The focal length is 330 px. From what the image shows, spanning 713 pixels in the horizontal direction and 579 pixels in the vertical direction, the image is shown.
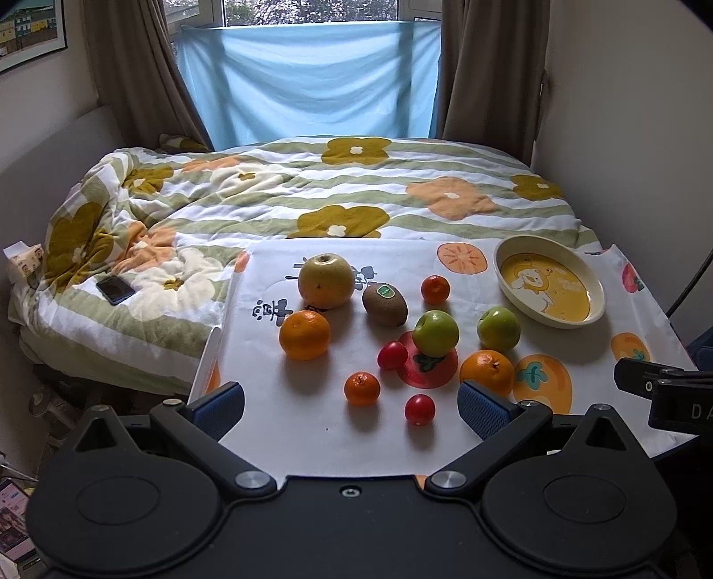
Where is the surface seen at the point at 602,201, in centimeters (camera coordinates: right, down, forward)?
(96.4, -41.2, 96.2)

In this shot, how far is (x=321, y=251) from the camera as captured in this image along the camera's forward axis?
1.707 ft

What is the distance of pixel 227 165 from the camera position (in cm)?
111.6

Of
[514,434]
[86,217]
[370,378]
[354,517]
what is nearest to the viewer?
[354,517]

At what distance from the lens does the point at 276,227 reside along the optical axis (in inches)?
35.96

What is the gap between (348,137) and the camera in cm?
130.9

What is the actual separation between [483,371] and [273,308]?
0.276m

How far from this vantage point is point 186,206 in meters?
1.013

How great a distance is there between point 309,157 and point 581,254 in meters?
1.041

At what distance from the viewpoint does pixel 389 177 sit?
3.548 feet

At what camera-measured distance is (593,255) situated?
20.74 inches

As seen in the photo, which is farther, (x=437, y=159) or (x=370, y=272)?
(x=437, y=159)

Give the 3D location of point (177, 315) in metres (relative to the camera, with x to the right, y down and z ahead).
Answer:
(-0.389, 0.014, 0.671)

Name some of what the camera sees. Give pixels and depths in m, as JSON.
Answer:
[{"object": "kiwi", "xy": [384, 303], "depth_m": 0.399}, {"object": "phone", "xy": [115, 290], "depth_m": 0.738}, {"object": "flowered quilt", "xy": [276, 196], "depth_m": 1.031}, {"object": "yellow pear", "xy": [326, 281], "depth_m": 0.404}, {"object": "printed white cloth", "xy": [312, 428], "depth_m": 0.326}]

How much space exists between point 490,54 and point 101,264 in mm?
1739

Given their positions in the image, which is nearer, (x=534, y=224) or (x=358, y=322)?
(x=358, y=322)

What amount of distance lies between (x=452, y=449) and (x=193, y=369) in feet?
1.818

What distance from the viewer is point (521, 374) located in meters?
0.363
